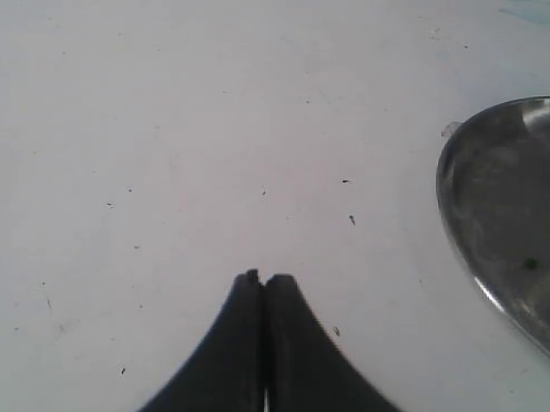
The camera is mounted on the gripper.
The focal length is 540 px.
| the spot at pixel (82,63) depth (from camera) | 41.9 cm |
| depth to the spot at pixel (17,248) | 28.5 cm |
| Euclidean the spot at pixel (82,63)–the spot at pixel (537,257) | 34.4 cm |
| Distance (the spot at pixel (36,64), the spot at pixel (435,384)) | 35.4 cm |
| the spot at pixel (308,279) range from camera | 29.1 cm |
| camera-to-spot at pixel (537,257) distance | 31.7 cm |
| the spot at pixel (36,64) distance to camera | 41.1 cm |
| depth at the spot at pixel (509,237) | 32.6 cm |
